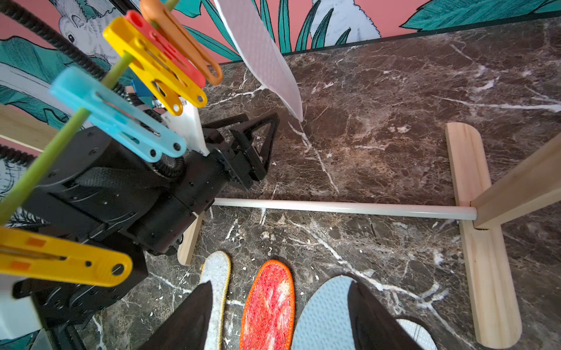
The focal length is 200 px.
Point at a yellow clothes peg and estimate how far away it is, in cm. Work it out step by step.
Location: (166, 80)
Opposite edges: (142, 80), (166, 55)
Size in pixels = √((166 − 142)² + (80 − 55)²) = 35 px
Real size ≈ 2.2 cm
Depth = focal length × real size ÷ size in pixels = 200 × 2.2 ÷ 35 = 12.6 cm
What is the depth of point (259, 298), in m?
0.281
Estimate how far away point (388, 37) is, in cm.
36.9
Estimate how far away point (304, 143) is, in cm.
35.3
